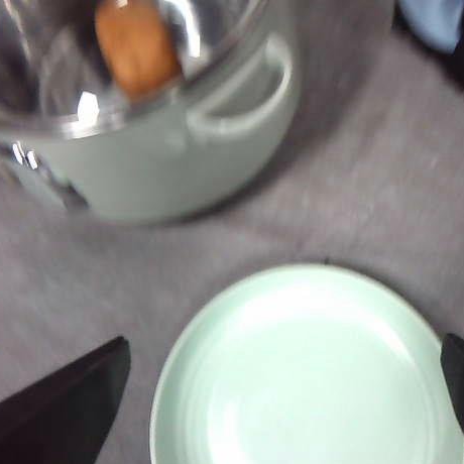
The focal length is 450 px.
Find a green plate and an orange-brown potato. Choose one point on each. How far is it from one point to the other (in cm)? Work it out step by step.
Green plate: pixel (303, 378), depth ≈ 31.3 cm
Orange-brown potato: pixel (137, 47), depth ≈ 32.5 cm
Offset across the image ≈ 25.9 cm
Depth offset = 32.5 - 31.3 = 1.2 cm
Total distance = sqrt(offset across the image^2 + depth offset^2) = sqrt(25.9^2 + 1.2^2) = 25.9 cm
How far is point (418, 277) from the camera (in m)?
0.337
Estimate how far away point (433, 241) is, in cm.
34.6
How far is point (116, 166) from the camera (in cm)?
28.2
